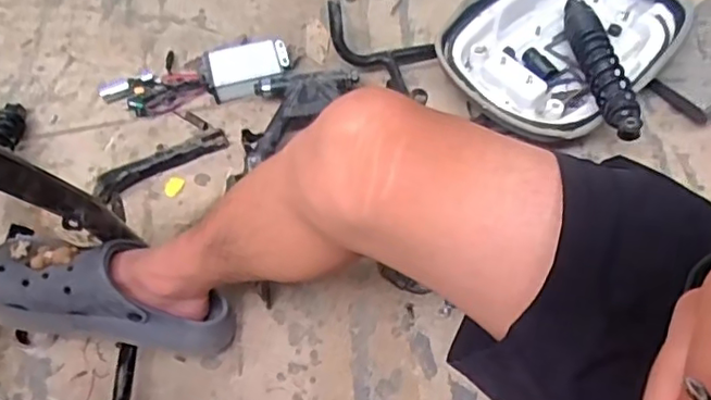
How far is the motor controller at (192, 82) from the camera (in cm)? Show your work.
Edge pixels: (104, 101), (292, 60)
Real size ≈ 27.2 cm
Apparent size = √((292 − 104)² + (101 − 60)²) = 192 px
Focal length ≈ 640 px
Depth = focal length × real size / apparent size = 640 × 27.2 / 192 = 90.7 cm
